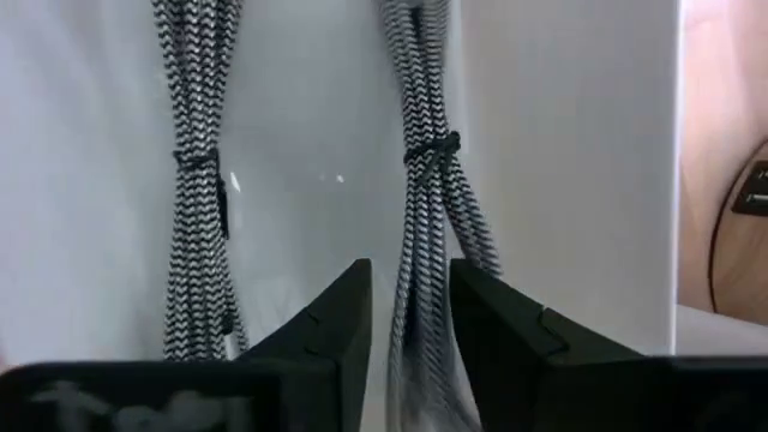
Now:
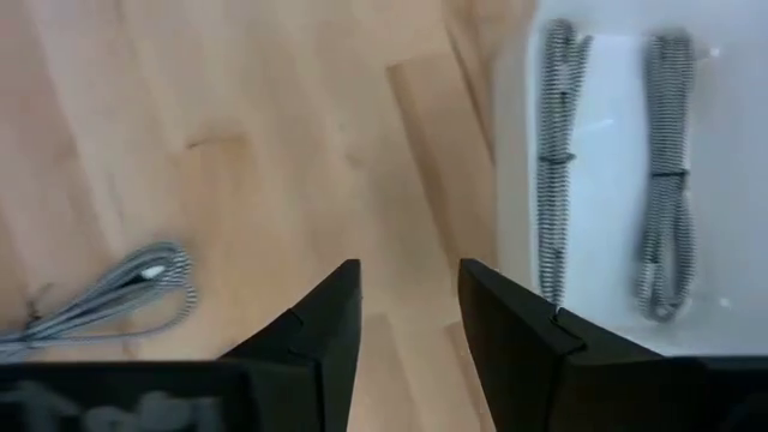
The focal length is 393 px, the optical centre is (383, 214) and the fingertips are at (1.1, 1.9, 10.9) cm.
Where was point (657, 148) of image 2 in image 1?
[413, 111]
